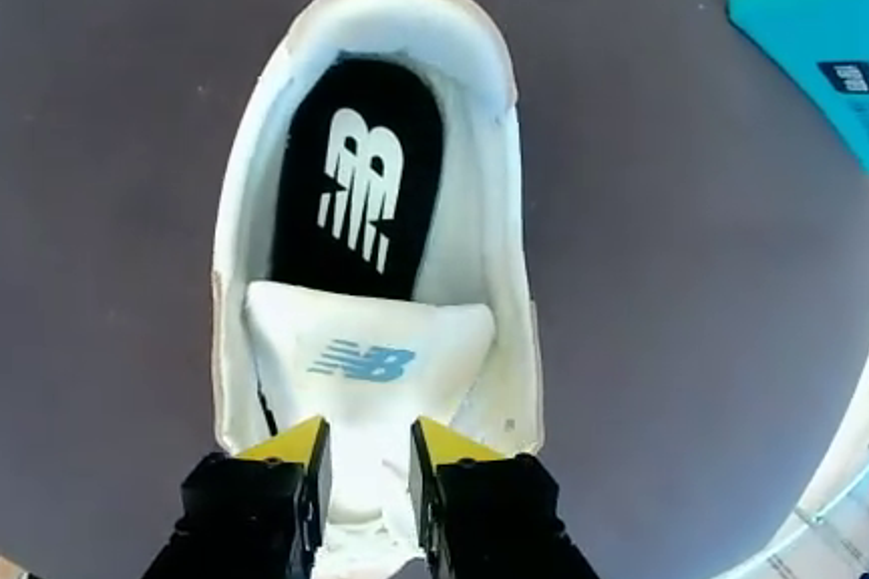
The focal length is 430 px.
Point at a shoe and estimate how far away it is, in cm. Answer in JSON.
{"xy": [373, 302], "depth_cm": 10.6}
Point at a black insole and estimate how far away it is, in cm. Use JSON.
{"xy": [365, 145], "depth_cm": 14.9}
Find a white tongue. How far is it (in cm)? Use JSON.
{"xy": [369, 362], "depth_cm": 10.8}
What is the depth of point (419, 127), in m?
0.148
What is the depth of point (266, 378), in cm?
11.9
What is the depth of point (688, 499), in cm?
28.6
